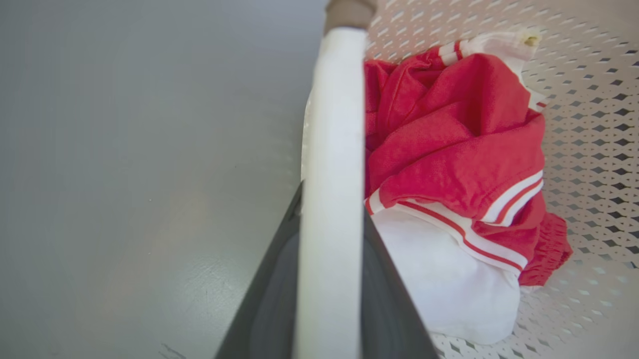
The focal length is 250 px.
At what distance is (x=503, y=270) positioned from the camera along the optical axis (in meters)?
0.16

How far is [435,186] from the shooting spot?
0.14 meters

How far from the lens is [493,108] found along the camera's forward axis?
141mm

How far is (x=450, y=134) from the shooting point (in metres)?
0.14

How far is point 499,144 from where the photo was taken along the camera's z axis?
0.443 feet

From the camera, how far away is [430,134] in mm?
141

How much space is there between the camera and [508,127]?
0.15 m

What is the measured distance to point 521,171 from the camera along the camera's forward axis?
135 millimetres

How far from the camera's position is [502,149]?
0.442 feet
